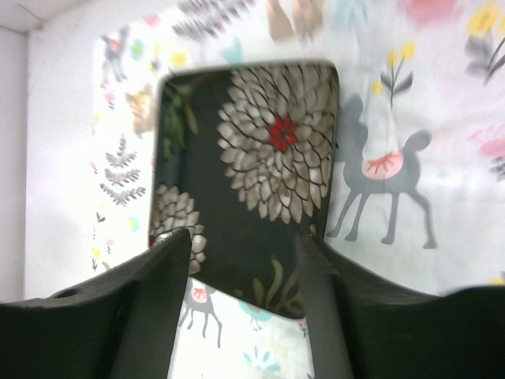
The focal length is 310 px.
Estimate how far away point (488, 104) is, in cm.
17.2
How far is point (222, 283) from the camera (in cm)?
28.0
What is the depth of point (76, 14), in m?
0.469
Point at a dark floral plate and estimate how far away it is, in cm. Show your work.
Position in the image: (245, 159)
Endpoints: (233, 295), (252, 64)
Apparent span = √((252 − 233)² + (295 − 64)²) = 232 px
Physical span ≈ 19.3 cm
Distance from the camera = focal length × physical span / apparent span = 310 × 19.3 / 232 = 25.8 cm
